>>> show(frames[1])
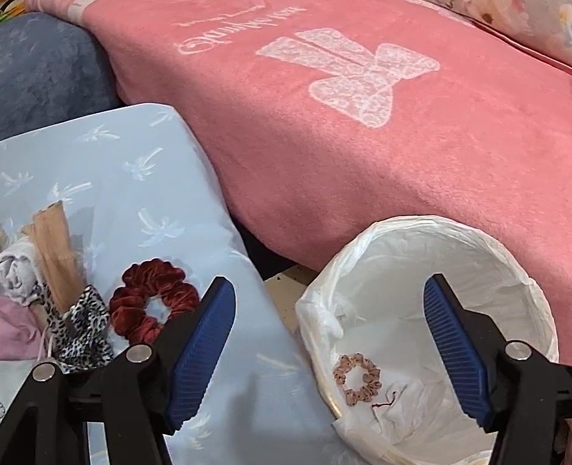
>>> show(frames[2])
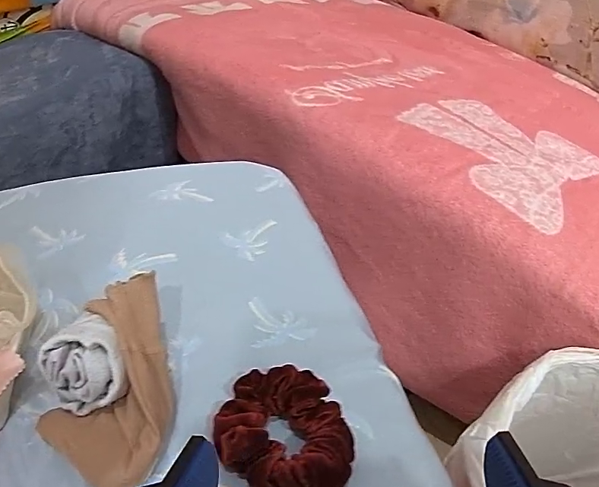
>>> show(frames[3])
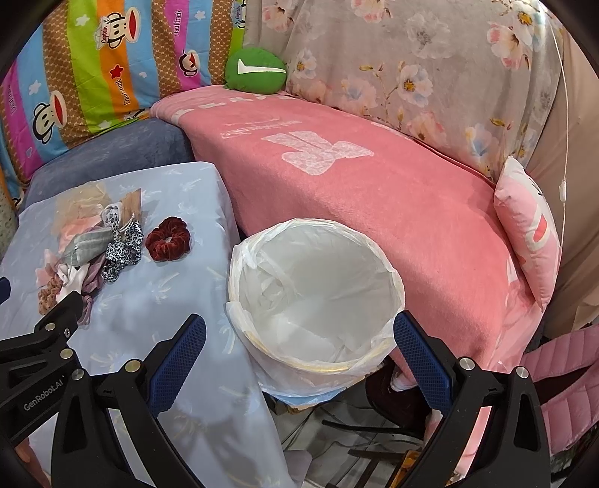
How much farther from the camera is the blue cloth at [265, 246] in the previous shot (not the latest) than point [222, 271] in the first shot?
7.3cm
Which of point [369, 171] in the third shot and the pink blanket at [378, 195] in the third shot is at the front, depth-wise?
the pink blanket at [378, 195] in the third shot
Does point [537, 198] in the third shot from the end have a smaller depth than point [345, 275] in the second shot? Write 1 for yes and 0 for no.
1
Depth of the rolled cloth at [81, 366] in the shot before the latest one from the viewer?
around 21.9cm
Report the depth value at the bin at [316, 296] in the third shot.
around 49.4cm
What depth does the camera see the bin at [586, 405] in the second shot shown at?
around 33.6cm
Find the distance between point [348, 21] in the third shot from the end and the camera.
around 57.3cm
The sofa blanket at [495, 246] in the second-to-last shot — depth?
around 38.3cm
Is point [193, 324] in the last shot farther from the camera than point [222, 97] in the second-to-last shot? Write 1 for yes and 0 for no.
0
